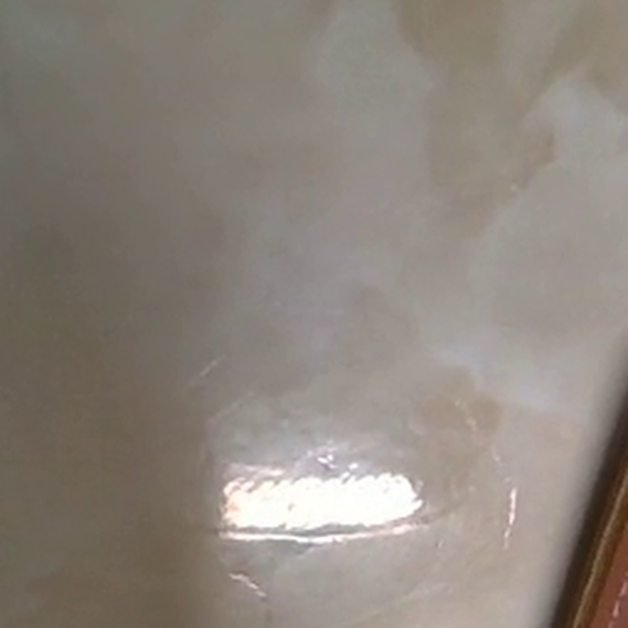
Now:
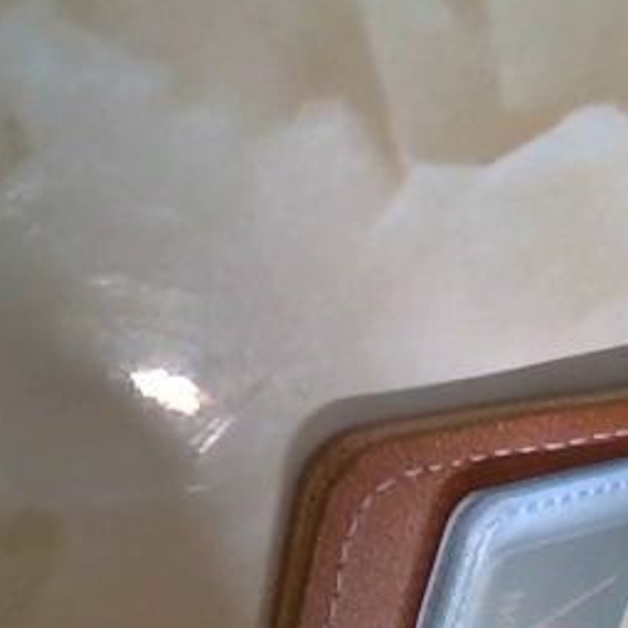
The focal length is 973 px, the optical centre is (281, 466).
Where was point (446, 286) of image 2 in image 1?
out of view
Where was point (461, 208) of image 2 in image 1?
out of view
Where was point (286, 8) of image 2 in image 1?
out of view
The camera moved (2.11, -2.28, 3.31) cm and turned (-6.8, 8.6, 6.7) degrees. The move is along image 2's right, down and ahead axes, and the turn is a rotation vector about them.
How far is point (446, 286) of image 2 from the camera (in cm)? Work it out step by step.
Same point in image 1: out of view, so can't triangulate
Depth ≈ 7.5 cm
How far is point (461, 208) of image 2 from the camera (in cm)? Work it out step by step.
Same point in image 1: out of view, so can't triangulate
Depth ≈ 7.2 cm
